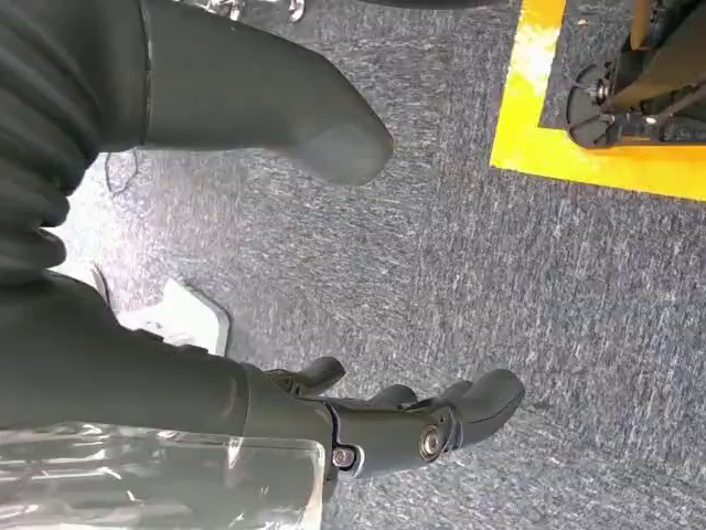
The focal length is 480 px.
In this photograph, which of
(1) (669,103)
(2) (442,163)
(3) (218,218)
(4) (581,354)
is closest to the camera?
(1) (669,103)

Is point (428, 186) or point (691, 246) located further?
point (428, 186)

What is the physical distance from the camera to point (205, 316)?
1092 mm

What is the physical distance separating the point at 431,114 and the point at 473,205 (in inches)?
6.11

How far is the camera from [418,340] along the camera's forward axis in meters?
0.722

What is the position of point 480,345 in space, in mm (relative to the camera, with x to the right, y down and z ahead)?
(177, 111, 649)

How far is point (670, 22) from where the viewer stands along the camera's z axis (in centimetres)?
26.9

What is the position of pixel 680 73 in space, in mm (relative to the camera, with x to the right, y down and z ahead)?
(234, -137, 320)

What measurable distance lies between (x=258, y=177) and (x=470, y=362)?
1.915ft

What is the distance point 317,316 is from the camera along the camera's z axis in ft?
2.885

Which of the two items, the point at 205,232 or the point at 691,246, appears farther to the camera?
the point at 205,232

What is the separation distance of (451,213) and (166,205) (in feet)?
2.862

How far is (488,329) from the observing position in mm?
640

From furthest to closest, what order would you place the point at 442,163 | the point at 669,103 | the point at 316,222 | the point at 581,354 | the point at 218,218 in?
1. the point at 218,218
2. the point at 316,222
3. the point at 442,163
4. the point at 581,354
5. the point at 669,103

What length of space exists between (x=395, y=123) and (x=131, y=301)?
1.044 metres

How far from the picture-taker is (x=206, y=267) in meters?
1.143

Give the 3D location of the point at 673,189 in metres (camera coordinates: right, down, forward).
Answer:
(0.343, -0.081, 0.480)

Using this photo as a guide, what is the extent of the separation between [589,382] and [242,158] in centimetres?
80.3

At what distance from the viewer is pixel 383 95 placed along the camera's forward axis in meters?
0.760

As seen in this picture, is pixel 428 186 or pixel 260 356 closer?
pixel 428 186

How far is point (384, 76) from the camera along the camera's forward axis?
0.756 metres

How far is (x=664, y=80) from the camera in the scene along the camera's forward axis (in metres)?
0.336

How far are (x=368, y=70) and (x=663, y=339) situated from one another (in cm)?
58.4
